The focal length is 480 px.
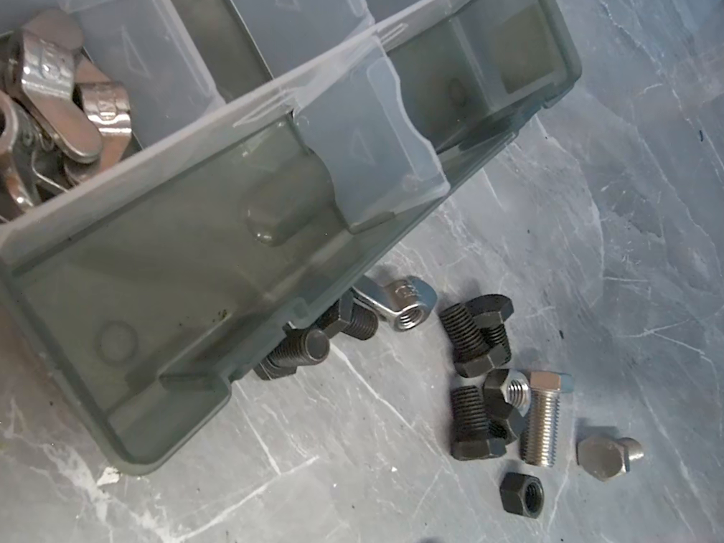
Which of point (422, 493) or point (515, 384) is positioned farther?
point (515, 384)

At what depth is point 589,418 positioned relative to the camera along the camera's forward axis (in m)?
0.36

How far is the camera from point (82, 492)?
0.457 feet

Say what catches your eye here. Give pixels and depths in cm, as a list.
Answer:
- organizer box (160, 290): 17.0 cm

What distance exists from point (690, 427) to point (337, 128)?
0.39 metres

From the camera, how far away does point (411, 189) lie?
20.8 cm

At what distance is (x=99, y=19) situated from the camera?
15.0cm

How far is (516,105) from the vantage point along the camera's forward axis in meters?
0.28

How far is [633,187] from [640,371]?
0.13 metres

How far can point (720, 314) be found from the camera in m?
0.52

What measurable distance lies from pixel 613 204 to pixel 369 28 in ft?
0.98

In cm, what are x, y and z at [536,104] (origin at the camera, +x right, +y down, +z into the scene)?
(7.8, -7.4, 27.4)

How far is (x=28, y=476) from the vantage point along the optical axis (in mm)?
129

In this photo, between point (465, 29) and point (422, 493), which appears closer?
point (422, 493)

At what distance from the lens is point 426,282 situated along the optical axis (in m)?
0.27

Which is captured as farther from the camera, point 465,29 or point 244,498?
point 465,29

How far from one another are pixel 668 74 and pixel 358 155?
1.388 feet

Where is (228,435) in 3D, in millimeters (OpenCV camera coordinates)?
(-53, 61, 180)
